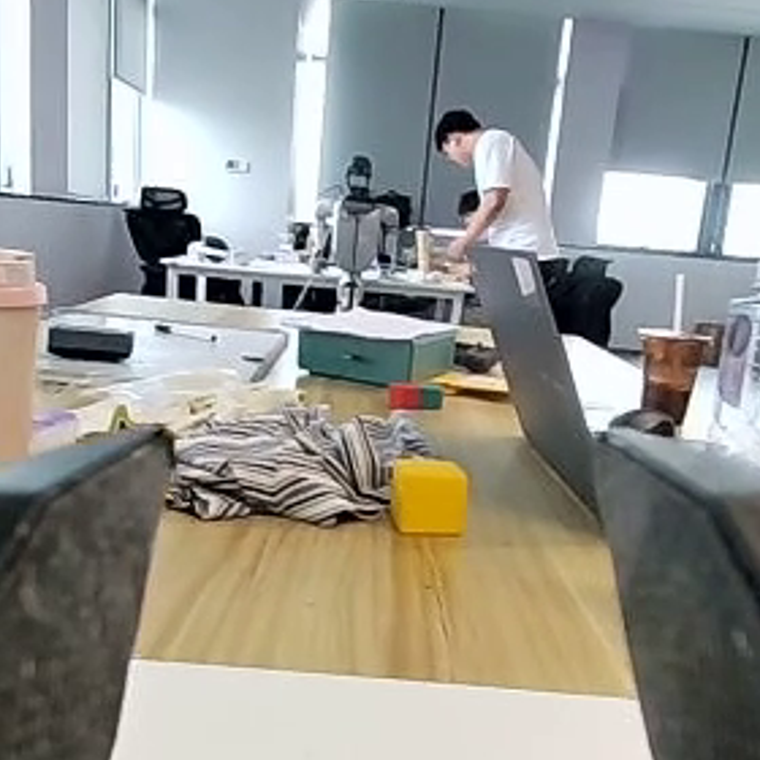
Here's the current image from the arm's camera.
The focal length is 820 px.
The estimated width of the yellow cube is fifty-one millimetres.
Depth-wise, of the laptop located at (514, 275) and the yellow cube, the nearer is the yellow cube.
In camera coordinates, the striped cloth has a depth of six hundred one millimetres.
